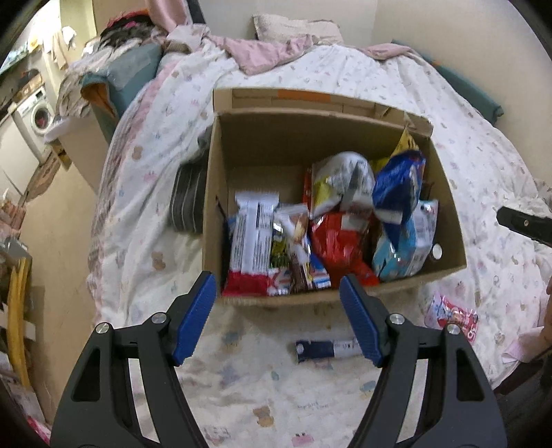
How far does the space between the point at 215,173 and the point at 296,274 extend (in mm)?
121

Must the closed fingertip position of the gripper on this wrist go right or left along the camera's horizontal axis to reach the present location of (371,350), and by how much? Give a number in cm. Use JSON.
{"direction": "right", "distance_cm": 3.5}

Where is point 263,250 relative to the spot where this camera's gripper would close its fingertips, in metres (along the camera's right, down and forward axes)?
(-0.012, -0.008, 0.060)

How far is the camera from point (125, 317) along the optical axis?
0.669 feet

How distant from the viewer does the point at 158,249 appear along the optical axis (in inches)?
9.93

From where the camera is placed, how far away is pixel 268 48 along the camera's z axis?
62.6 centimetres

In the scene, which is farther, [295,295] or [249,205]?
[249,205]

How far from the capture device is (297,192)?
28.0cm

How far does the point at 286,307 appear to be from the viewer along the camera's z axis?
220 mm

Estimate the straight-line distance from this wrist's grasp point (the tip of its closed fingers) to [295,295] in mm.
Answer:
58

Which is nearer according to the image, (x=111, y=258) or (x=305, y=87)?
(x=111, y=258)

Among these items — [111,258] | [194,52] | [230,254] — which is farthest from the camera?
[194,52]

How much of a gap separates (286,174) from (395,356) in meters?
0.262

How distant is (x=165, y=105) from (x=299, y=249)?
0.384 m

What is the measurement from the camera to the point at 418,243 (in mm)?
197

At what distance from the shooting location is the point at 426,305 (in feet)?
0.720

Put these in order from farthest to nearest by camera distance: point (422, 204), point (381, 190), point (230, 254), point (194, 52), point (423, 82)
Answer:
point (423, 82), point (194, 52), point (422, 204), point (230, 254), point (381, 190)

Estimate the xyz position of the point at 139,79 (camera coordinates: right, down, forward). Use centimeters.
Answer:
(-33.4, -34.4, 34.8)

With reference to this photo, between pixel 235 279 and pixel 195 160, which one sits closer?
pixel 235 279

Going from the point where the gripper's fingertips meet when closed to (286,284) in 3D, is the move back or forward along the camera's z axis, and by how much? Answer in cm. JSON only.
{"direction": "forward", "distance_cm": 7.2}

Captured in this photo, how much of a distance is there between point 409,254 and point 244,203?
0.586 feet

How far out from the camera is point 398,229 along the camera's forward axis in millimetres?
164

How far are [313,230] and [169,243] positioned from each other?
188mm

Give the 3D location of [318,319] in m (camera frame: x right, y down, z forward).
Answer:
(0.045, 0.108, 0.215)

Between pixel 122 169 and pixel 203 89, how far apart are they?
28.2 centimetres

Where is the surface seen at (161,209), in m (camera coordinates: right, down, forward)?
(-0.172, -0.018, 0.283)

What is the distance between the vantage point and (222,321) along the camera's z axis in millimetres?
203
